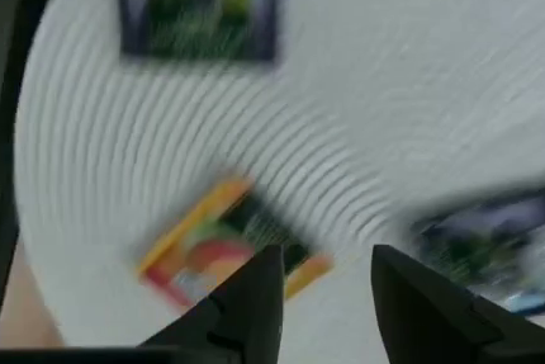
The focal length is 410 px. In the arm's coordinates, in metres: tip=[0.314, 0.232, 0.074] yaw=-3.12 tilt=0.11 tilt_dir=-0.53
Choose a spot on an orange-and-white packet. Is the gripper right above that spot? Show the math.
Orange-and-white packet: pixel (225, 242)
Spot straight below the gripper: (335, 182)
Error right in the image ~ -0.049 m
Error up in the image ~ -0.028 m
Image right, in the arm's axes = (cos(yaw), sin(yaw)) = (cos(-3.12), sin(-3.12)) = (-1.000, -0.022)
Image up, in the arm's axes = (-sin(yaw), cos(yaw)) = (0.022, -1.000)
Move = error right * image right + error up * image up = -0.049 * (-1.000, -0.022) + (-0.028) * (0.022, -1.000) = (0.048, 0.029) m
New position = tip + move = (0.314, 0.232) + (0.048, 0.029) = (0.362, 0.261) m
Length of the move = sqrt(0.048**2 + 0.029**2) = 0.056 m
Lined up (within 0.02 m)? 0.056 >= 0.02, so no
